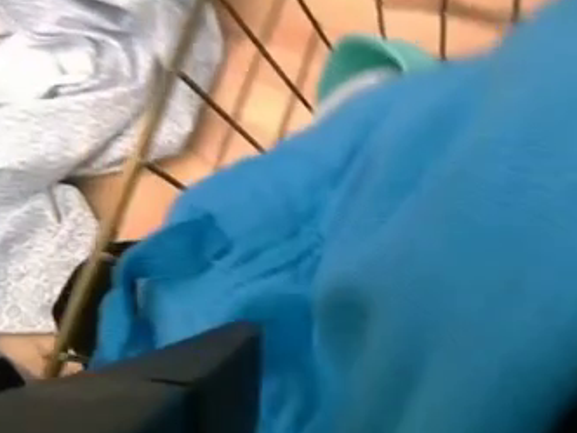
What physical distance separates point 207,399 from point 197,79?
0.252 m

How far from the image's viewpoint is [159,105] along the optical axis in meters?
0.294

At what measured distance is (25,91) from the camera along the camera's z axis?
306mm

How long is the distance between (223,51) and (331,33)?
0.060 metres

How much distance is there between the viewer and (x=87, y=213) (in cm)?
29.6

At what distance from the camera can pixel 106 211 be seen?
0.990ft

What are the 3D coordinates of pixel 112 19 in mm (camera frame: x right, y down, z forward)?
(-95, -105, 305)

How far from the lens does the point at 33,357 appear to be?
28.8cm

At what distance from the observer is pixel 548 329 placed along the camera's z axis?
7.1 cm

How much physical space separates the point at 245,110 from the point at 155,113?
0.154 ft

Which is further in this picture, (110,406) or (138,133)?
(138,133)

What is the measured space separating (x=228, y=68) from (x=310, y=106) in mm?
54

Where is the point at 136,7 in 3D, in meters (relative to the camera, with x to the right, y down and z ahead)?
(-0.077, -0.105, 0.287)

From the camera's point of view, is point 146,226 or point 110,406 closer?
point 110,406

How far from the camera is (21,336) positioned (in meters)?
0.294

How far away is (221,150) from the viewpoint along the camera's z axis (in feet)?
0.961

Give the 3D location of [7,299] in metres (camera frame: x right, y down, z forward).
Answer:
(-0.152, 0.045, 0.297)

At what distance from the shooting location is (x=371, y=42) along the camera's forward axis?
0.197 m

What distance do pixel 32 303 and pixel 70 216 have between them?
0.051 meters

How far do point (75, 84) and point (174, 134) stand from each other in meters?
0.065
